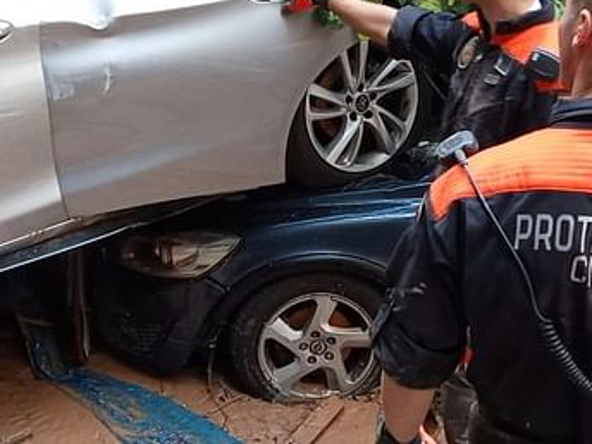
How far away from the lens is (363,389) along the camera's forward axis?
4242mm

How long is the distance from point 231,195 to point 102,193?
1.96 ft

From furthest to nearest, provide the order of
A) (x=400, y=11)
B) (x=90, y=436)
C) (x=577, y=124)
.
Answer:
(x=90, y=436), (x=400, y=11), (x=577, y=124)

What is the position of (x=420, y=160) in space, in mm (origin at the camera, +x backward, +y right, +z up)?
(-4363, 486, 238)

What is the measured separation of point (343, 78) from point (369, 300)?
0.82 metres

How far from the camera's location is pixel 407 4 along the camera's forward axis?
147 inches

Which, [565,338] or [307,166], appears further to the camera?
[307,166]

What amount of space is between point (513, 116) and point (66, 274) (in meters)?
2.17

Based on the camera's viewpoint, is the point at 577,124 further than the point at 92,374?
No

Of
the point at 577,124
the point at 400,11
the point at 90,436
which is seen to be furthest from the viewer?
the point at 90,436

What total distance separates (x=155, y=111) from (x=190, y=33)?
272mm

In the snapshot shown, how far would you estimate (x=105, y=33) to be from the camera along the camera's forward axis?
11.3 feet

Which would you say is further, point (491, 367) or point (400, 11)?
point (400, 11)

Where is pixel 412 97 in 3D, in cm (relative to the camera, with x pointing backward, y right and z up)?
(-418, 43, 47)

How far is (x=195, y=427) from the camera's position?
4044 mm

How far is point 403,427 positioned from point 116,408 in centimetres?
216

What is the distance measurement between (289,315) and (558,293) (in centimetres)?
247

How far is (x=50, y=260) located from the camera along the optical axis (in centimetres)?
443

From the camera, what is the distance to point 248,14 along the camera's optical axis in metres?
3.65

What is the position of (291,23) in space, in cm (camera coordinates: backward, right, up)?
(-371, -1, 66)

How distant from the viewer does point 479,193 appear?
176cm

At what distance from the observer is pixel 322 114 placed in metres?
3.96

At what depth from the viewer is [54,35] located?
11.1 ft
